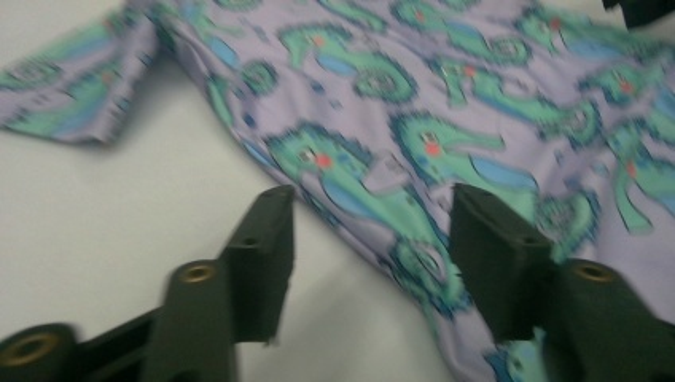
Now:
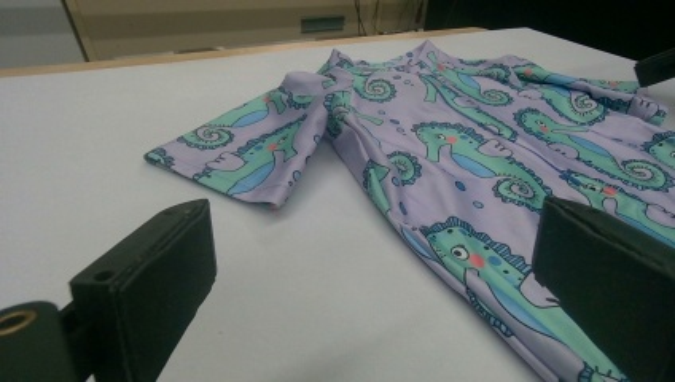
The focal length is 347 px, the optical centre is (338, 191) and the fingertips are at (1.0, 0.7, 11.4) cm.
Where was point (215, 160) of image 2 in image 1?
[36, 101]
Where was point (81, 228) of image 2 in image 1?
out of view
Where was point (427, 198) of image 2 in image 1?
[279, 106]
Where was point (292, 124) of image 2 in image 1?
[124, 47]
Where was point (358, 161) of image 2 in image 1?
[201, 77]
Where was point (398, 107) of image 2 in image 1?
[264, 13]
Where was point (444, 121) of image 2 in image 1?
[312, 22]
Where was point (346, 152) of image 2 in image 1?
[191, 69]
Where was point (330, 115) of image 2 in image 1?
[161, 29]
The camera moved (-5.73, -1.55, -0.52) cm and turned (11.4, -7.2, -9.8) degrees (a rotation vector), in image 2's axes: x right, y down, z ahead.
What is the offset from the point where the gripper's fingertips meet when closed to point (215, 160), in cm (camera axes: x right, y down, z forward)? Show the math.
In image 1: (36, 101)
Lens distortion: small
Corrected for the turn = (36, 101) rotated by (-11.4, 7.2, 9.8) degrees = (126, 136)
Disparity in x = 126 - 215 = -89 px
Pixels from centre = 126 - 338 = -212 px
Depth = (focal length * move right - pixels from centre * move ahead) / disparity = (347 * (-5.73) - (-212) * (-0.52)) / (-89) = (-1988.31 - 110.24) / (-89) = -2098.55 / (-89) = 23.6 cm
Right of the camera = (x - centre x) * depth / focal length = (215 - 338) * 23.6 / 347 = -8.4 cm
Down from the camera = (y - centre y) * depth / focal length = (160 - 191) * 23.6 / 347 = -2.1 cm
Offset = (right, down, depth) - fingertips = (-8.4, -2.1, 23.6) - (1.0, 0.7, 11.4) = (-9.4, -2.8, 12.2) cm
Would closing now pinch that exact spot? no
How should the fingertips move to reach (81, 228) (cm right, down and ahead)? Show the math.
In image 1: out of view, so can't triangulate
Depth ≈ 18.0 cm
Right of the camera ≈ -13.5 cm
Down from the camera ≈ 2.0 cm
Offset = (right, down, depth) - fingertips = (-13.5, 2.0, 18.0) - (1.0, 0.7, 11.4) = (-14.5, 1.3, 6.6) cm
Would closing now pinch that exact spot? no
